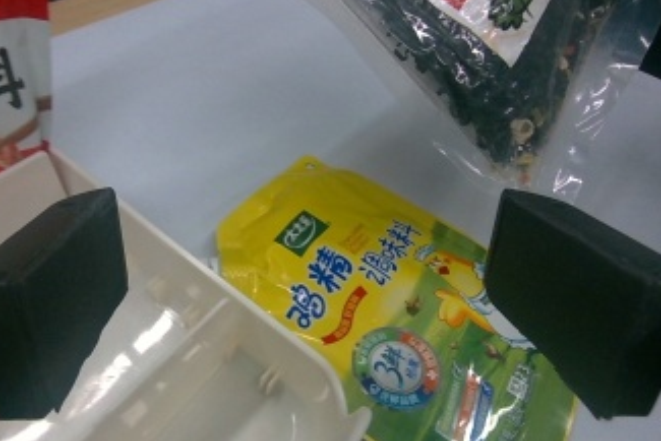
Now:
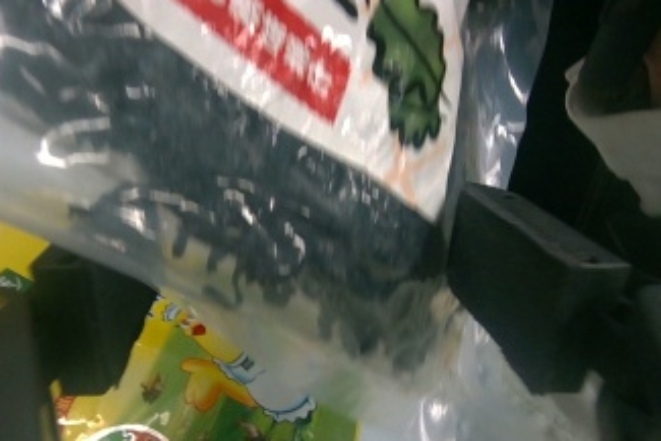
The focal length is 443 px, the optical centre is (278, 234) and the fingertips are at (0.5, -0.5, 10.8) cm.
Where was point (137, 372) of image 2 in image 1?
[401, 292]
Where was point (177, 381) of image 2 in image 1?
[432, 303]
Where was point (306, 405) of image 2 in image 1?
[529, 342]
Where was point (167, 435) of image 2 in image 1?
[427, 339]
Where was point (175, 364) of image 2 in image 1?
[430, 291]
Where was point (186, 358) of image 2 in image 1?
[438, 288]
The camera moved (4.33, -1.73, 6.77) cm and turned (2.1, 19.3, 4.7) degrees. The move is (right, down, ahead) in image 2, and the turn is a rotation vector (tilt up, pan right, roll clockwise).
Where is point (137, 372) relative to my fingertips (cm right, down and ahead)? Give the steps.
In image 1: (401, 292)
Lens distortion: small
Corrected for the turn = (401, 292) rotated by (-2.1, -19.3, -4.7) degrees = (254, 302)
Parallax in x = 254 - 137 = 117 px
Pixels from centre = 254 - 278 = -24 px
Depth = (focal length * move right - pixels from centre * move ahead) / parallax = (443 * 4.33 - (-24) * 6.77) / 117 = (1918.19 - (-162.48)) / 117 = 2080.67 / 117 = 17.8 cm
Right of the camera = (x - centre x) * depth / focal length = (137 - 278) * 17.8 / 443 = -5.7 cm
Down from the camera = (y - centre y) * depth / focal length = (372 - 234) * 17.8 / 443 = 5.5 cm
From the fingertips = (right, down, depth) - fingertips = (-5.7, 5.5, 17.8) - (0.5, -0.5, 10.8) = (-6.2, 6.0, 7.0) cm
Would the fingertips close on that exact spot? no
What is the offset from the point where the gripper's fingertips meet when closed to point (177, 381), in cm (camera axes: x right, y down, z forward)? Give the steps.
In image 1: (432, 303)
Lens distortion: small
Corrected for the turn = (432, 303) rotated by (-2.1, -19.3, -4.7) degrees = (283, 309)
Parallax in x = 283 - 177 = 106 px
Pixels from centre = 283 - 278 = 5 px
Depth = (focal length * move right - pixels from centre * move ahead) / parallax = (443 * 4.33 - 5 * 6.77) / 106 = (1918.19 - 33.85) / 106 = 1884.34 / 106 = 17.8 cm
Right of the camera = (x - centre x) * depth / focal length = (177 - 278) * 17.8 / 443 = -4.1 cm
Down from the camera = (y - centre y) * depth / focal length = (381 - 234) * 17.8 / 443 = 5.9 cm
From the fingertips = (right, down, depth) - fingertips = (-4.1, 5.9, 17.8) - (0.5, -0.5, 10.8) = (-4.6, 6.4, 7.0) cm
Would the fingertips close on that exact spot? no
